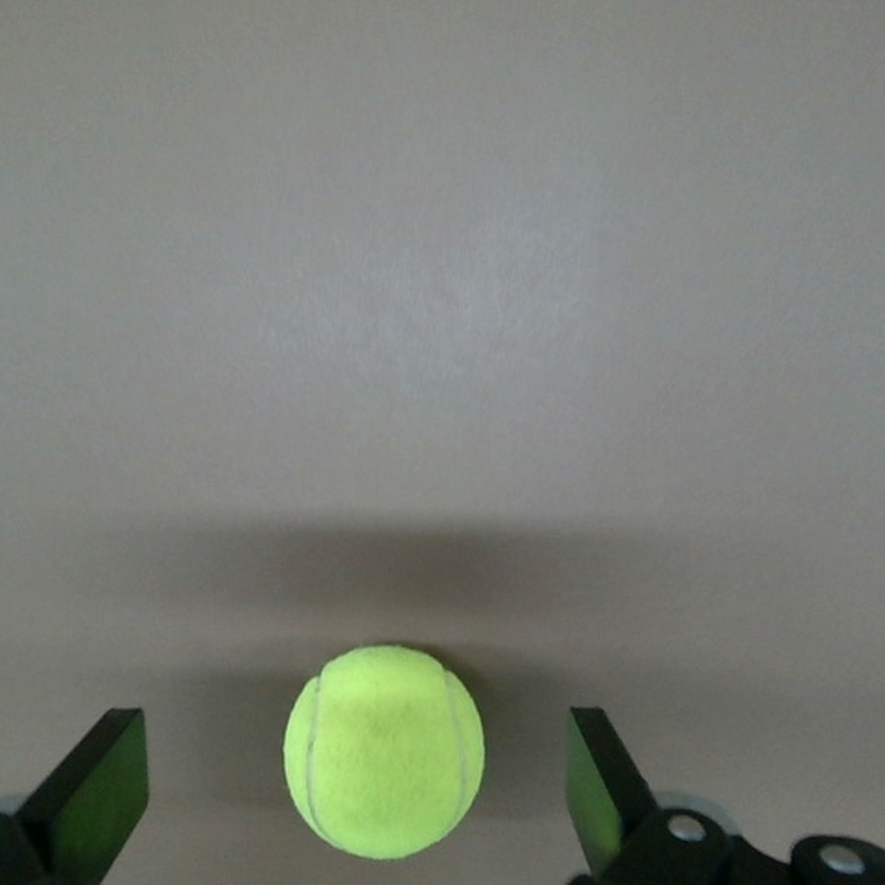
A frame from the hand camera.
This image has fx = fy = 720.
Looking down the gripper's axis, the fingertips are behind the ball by 5 cm.
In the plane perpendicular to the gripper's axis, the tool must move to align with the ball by 0 cm right and 3 cm down.
